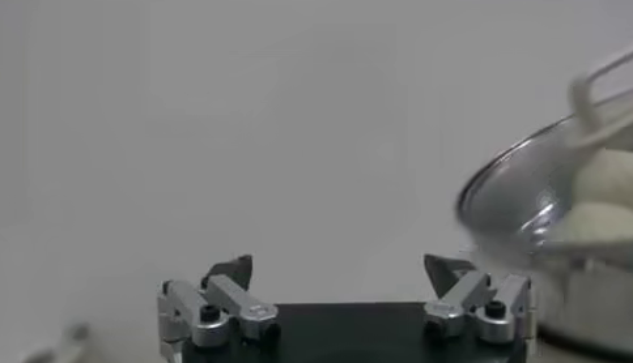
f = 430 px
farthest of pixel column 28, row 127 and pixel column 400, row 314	Pixel column 28, row 127.
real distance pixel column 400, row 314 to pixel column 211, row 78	50.5 cm.
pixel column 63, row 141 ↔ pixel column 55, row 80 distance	8.7 cm.
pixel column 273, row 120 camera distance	60.7 cm.
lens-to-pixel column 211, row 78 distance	59.8 cm.
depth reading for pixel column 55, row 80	59.6 cm.
